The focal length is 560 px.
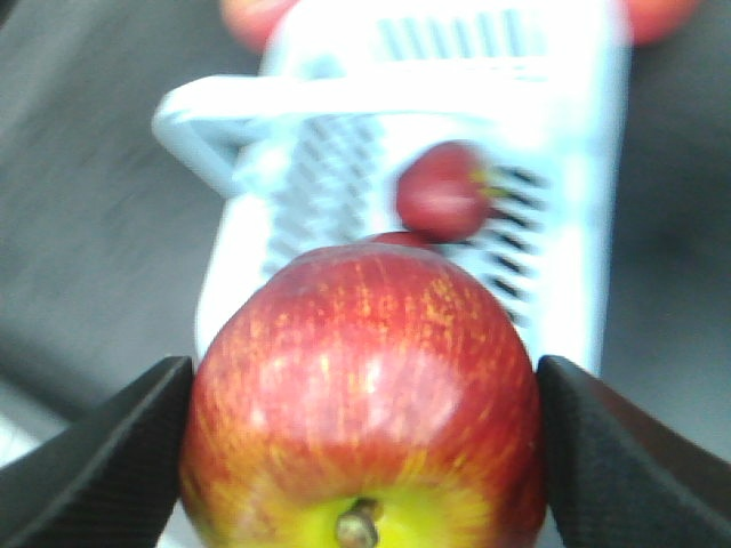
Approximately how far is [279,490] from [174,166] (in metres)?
0.564

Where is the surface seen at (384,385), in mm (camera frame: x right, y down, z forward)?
(3, 18, 83)

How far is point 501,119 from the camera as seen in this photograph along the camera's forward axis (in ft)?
0.780

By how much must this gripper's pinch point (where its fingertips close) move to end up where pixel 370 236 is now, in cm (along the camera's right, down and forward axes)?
(0.7, -4.7, 30.5)

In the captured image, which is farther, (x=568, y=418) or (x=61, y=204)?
(x=61, y=204)

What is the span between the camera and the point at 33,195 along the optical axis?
644mm

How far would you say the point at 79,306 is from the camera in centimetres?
56.2

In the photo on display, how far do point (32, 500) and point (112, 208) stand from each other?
0.575 meters

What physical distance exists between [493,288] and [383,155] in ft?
0.458

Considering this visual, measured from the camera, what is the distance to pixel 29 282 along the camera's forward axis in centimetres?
59.7

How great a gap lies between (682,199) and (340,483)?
0.403 m

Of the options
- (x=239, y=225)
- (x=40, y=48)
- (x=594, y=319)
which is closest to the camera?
(x=239, y=225)

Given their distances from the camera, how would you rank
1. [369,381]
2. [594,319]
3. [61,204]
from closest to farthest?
[369,381], [594,319], [61,204]

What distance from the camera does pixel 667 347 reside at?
14.49 inches

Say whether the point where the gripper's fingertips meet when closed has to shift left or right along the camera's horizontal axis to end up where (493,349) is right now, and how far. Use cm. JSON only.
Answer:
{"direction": "right", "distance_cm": 2.5}

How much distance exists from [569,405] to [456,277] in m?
0.032

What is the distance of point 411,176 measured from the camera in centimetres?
39.6

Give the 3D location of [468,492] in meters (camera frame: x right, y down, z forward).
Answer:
(0.013, 0.029, 0.071)

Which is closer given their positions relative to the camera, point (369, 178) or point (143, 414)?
point (143, 414)

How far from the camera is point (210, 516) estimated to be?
0.105 m

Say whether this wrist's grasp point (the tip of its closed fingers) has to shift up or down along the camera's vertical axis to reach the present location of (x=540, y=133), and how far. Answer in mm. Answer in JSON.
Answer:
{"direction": "up", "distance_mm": 84}

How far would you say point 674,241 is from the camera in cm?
38.9

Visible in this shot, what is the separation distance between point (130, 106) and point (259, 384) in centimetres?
62.7

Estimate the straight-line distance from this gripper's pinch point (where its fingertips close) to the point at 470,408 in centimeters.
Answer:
3.0

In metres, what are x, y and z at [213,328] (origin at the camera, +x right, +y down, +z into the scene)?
(-0.081, 0.038, 0.313)

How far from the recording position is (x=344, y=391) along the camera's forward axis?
0.270ft
